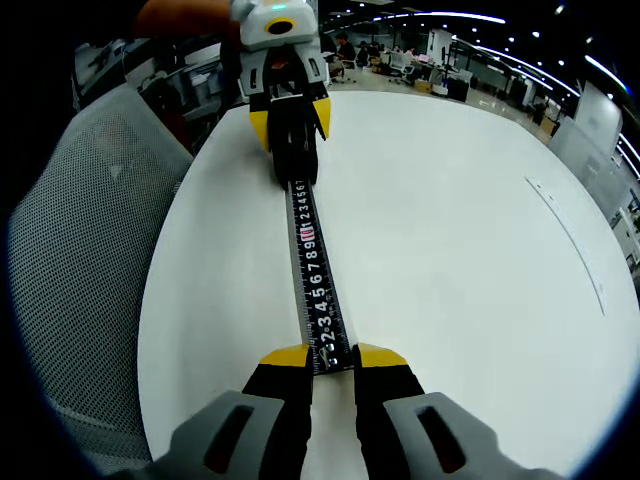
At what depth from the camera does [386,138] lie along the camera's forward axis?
11.45 inches

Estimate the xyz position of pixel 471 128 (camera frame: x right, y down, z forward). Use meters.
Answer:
(0.347, -0.285, 0.367)

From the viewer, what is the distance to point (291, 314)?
142mm

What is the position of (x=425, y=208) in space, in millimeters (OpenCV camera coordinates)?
(100, -39, 200)

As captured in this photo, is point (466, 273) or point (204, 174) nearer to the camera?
point (466, 273)

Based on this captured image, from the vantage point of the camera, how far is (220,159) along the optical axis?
273mm

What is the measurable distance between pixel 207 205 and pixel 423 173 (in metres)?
0.262

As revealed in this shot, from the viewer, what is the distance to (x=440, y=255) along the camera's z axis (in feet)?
0.547

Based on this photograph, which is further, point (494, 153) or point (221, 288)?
point (494, 153)

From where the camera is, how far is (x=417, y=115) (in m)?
0.372

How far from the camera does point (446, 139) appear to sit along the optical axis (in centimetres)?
30.5

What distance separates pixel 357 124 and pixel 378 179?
16.5cm

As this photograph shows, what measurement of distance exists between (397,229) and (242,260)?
0.453 ft

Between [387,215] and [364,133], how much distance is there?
183 millimetres

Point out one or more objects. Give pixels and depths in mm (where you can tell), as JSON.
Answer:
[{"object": "case", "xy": [294, 151], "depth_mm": 183}, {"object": "white power strip", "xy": [572, 237]}]

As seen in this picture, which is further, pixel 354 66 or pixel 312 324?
pixel 354 66

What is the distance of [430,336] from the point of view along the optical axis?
0.128 m

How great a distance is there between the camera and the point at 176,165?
0.872 feet
